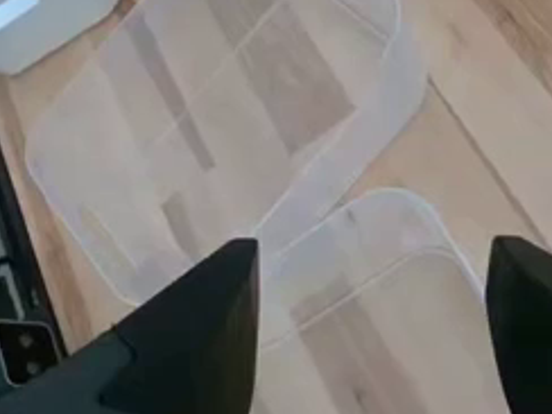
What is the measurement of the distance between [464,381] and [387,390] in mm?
39

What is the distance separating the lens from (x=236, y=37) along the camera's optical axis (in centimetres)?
46.9

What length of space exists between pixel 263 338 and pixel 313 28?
185 millimetres

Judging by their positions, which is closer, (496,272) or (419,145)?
(496,272)

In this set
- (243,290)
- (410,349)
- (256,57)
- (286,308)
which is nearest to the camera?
(243,290)

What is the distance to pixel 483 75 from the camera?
1.262ft

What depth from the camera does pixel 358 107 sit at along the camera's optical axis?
41.6 centimetres

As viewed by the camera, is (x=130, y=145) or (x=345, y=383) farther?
(x=130, y=145)

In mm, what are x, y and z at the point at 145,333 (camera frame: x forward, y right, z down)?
(77, -13, 13)

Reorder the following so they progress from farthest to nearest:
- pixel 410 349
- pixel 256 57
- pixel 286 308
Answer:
pixel 256 57, pixel 286 308, pixel 410 349

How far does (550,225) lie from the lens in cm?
35.2

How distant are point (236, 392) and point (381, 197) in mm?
313

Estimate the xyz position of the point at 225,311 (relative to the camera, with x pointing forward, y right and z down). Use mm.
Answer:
(83, -5, 11)

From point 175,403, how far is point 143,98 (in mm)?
441

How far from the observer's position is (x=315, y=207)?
414mm

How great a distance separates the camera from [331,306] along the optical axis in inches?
15.58

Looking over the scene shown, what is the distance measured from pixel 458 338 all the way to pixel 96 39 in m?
0.331

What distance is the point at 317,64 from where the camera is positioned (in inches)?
17.12

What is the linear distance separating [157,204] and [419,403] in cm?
20.1

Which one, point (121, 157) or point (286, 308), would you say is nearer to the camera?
point (286, 308)

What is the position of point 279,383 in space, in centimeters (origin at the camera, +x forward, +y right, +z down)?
(40.0, 0.3, 9.3)

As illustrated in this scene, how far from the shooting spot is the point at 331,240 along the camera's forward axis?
1.327ft

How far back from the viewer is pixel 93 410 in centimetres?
6.3
